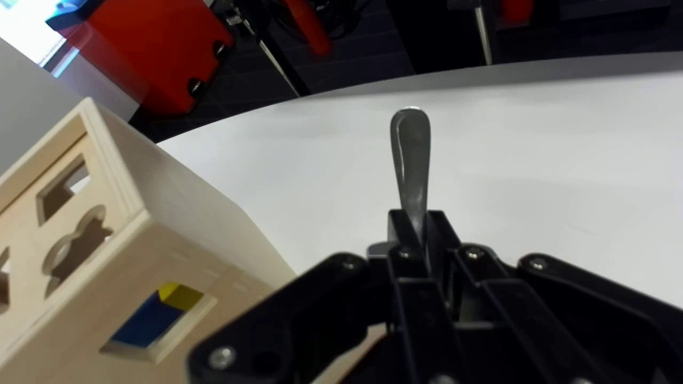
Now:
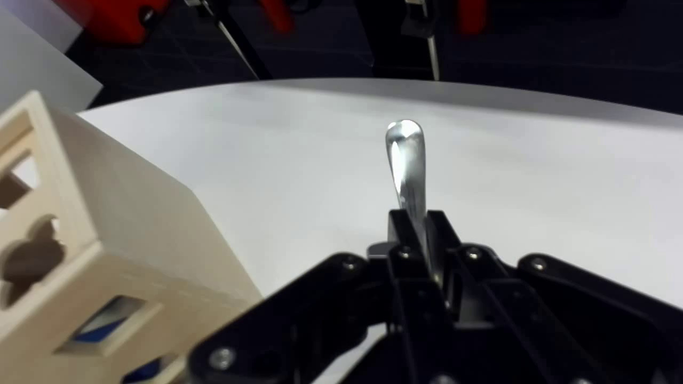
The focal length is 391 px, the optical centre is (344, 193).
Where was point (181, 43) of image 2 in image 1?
[225, 107]
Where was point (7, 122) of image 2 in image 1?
[62, 131]
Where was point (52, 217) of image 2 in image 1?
[100, 209]
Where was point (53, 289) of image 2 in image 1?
[97, 265]
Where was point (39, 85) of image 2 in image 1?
hidden
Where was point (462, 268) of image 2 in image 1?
on the gripper
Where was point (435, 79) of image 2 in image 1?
[487, 63]
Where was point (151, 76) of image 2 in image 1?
hidden
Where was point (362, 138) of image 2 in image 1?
hidden
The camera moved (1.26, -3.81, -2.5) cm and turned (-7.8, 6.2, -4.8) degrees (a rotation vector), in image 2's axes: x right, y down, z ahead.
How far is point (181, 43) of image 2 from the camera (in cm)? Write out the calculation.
In image 1: (225, 107)
Lens distortion: small
With the camera's turn undone = (225, 107) rotated by (7.8, -6.2, 4.8) degrees = (181, 32)
Disparity in y = 32 − 43 = -11 px
Pixels from centre = 32 − 193 = -161 px
Depth = (focal length × move down − pixels from centre × move ahead) ÷ disparity = (391 × (-3.81) − (-161) × (-2.5)) ÷ (-11) = (-1489.71 − 402.5) ÷ (-11) = -1892.21 ÷ (-11) = 172.0 cm
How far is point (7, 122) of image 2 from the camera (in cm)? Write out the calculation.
In image 1: (62, 131)
Lens distortion: small
With the camera's turn undone = (62, 131) rotated by (7.8, -6.2, 4.8) degrees = (-11, 37)
Disparity in y = 37 − 122 = -85 px
Pixels from centre = 37 − 193 = -156 px
Depth = (focal length × move down − pixels from centre × move ahead) ÷ disparity = (391 × (-3.81) − (-156) × (-2.5)) ÷ (-85) = (-1489.71 − 390) ÷ (-85) = -1879.71 ÷ (-85) = 22.1 cm
